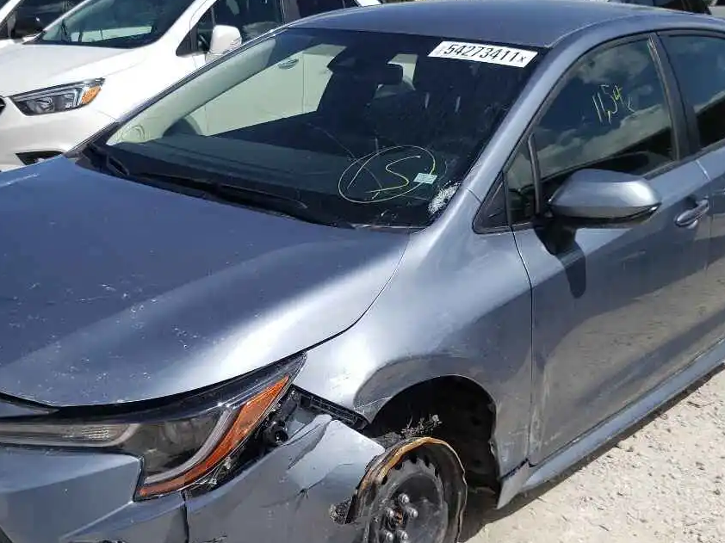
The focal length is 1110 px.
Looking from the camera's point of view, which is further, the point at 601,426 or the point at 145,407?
the point at 601,426

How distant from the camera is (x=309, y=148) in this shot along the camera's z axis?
143 inches

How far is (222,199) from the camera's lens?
3.41 m

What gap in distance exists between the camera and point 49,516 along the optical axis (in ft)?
8.10

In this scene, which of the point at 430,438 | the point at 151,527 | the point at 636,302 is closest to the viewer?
the point at 151,527

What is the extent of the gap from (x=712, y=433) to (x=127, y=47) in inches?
212

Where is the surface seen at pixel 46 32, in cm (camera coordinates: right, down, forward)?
(-265, -201, 917)

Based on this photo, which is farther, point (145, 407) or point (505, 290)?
point (505, 290)

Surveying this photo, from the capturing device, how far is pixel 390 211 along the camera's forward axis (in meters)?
3.24

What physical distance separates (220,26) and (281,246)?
5628 millimetres

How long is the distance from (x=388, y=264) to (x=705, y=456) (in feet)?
6.74

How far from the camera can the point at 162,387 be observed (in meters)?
2.52

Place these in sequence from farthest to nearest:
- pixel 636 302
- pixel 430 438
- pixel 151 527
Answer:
pixel 636 302 > pixel 430 438 > pixel 151 527

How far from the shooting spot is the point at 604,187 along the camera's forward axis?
11.0 ft

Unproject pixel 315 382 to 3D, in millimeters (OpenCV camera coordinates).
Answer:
(-115, 271, 2705)

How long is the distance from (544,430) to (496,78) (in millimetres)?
1141

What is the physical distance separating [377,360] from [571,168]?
1157mm

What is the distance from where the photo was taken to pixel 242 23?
29.1 feet

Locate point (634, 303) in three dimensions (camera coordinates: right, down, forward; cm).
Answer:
(91, 11, 382)

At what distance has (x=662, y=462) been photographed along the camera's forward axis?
14.3 ft

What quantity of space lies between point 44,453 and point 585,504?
2.16m

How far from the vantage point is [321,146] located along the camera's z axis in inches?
142
